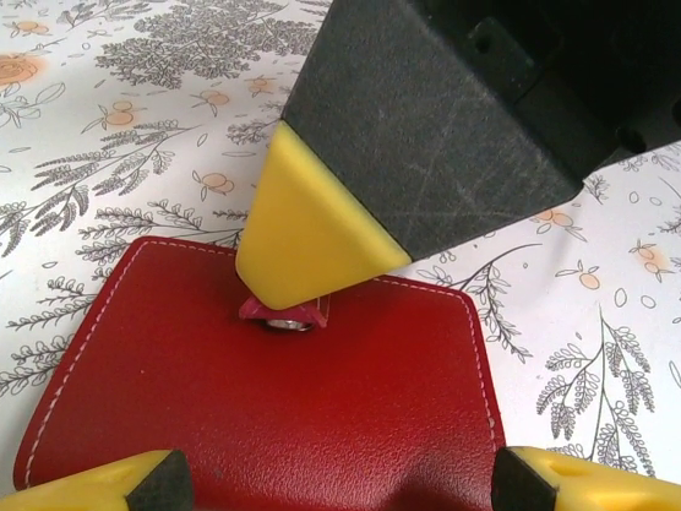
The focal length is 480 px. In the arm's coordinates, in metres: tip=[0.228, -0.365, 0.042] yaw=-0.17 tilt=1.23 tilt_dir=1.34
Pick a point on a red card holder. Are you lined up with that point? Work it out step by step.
Red card holder: at (305, 417)
Going straight down, the gripper lands at: (334, 494)
Offset right in the image: about -0.006 m
Offset up in the image: about 0.017 m
Image right, in the arm's axes = (cos(yaw), sin(yaw)) = (cos(-0.17), sin(-0.17)) = (0.986, -0.169)
Image up, in the arm's axes = (-sin(yaw), cos(yaw)) = (0.169, 0.986)
Move = offset right * image right + offset up * image up = -0.006 * (0.986, -0.169) + 0.017 * (0.169, 0.986) = (-0.003, 0.018) m
New position = tip + move = (0.228, -0.365) + (-0.003, 0.018) = (0.225, -0.347) m
Length of the move = sqrt((-0.003)^2 + 0.018^2) = 0.018 m
Lined up (within 0.02 m)? 0.018 < 0.02, so yes
